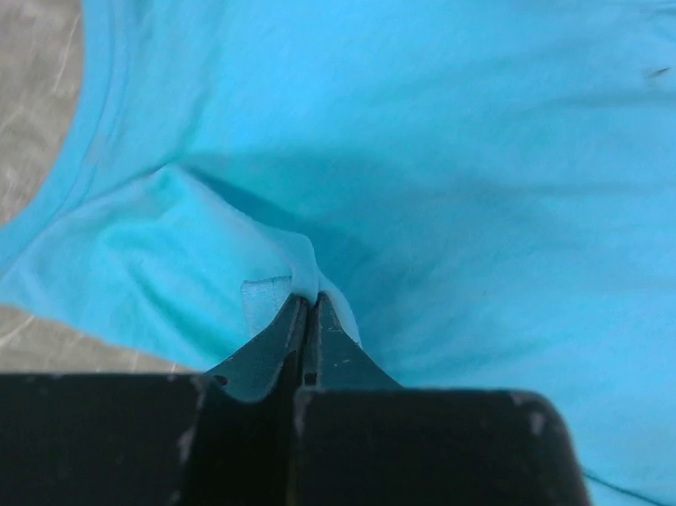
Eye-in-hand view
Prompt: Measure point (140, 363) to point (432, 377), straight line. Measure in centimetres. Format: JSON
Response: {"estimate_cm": 18.0}

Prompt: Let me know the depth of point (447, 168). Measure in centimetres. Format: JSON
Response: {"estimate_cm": 23.6}

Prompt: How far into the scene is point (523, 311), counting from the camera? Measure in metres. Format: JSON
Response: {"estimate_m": 0.266}

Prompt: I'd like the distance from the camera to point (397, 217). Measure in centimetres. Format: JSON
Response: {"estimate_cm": 24.3}

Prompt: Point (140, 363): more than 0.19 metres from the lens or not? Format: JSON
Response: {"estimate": true}

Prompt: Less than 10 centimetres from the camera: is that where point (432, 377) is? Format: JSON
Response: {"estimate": false}

